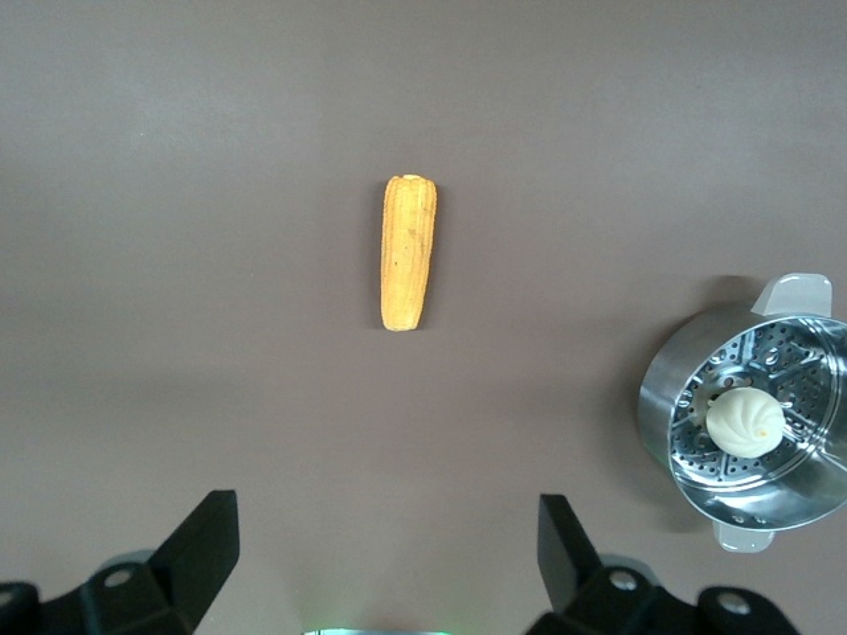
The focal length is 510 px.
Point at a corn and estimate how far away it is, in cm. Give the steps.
Location: (410, 192)
Edges: (400, 329), (412, 175)
Span in pixels = √((412 - 400)² + (329 - 175)²) = 154 px
Actual span ≈ 15.3 cm
Distance from the camera = focal length × actual span / span in pixels = 510 × 15.3 / 154 = 50.7 cm
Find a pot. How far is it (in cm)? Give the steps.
Location: (781, 347)
Edges: (712, 311), (812, 521)
Span in pixels = √((812 - 712)² + (521 - 311)²) = 233 px
Actual span ≈ 26.1 cm
Distance from the camera = focal length × actual span / span in pixels = 510 × 26.1 / 233 = 57.1 cm
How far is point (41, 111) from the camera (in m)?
0.506
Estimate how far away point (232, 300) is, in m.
0.556
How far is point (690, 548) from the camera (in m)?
0.645
